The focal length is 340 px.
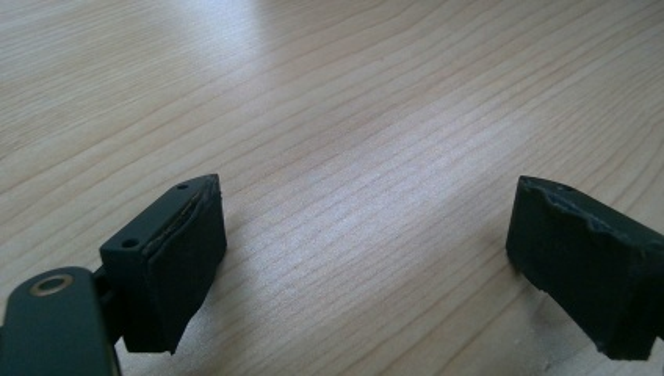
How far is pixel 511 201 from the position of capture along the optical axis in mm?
107

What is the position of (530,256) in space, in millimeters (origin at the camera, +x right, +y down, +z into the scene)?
(47, 16, 81)

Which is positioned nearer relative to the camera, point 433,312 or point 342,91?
point 433,312

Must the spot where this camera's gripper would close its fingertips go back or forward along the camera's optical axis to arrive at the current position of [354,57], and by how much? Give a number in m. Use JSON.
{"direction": "forward", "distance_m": 0.020}

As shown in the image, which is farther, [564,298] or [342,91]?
[342,91]

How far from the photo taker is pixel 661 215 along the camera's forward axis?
10.4cm

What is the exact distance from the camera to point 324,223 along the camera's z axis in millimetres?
104

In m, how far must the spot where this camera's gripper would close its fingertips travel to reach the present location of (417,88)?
0.05

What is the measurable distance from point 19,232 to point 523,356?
148 mm

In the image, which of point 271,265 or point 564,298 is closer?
point 564,298

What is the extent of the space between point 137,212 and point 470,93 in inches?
4.79

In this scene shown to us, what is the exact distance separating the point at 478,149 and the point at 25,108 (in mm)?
162

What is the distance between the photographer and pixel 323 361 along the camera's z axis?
0.286 feet

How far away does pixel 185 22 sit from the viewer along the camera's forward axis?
0.14 meters

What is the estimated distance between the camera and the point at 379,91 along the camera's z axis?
0.414 ft

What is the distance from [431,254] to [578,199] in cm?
4.0

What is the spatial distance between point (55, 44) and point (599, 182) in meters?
0.21

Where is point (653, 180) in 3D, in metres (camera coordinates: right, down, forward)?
(0.104, -0.002, 0.109)

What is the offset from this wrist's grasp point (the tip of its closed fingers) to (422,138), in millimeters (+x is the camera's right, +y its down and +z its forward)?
(21, -24, 3)

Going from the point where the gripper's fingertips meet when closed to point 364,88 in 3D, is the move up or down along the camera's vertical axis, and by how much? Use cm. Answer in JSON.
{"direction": "up", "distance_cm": 4.5}

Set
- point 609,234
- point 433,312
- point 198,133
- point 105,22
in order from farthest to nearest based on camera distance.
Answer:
point 105,22 → point 198,133 → point 433,312 → point 609,234

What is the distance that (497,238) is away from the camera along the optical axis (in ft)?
0.33

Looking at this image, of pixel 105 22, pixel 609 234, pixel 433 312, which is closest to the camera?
pixel 609 234

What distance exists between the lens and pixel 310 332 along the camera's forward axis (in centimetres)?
9.0

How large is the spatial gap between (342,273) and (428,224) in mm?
30

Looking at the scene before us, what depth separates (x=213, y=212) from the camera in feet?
0.27

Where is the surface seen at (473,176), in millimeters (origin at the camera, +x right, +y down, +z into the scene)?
(46, -4, 110)
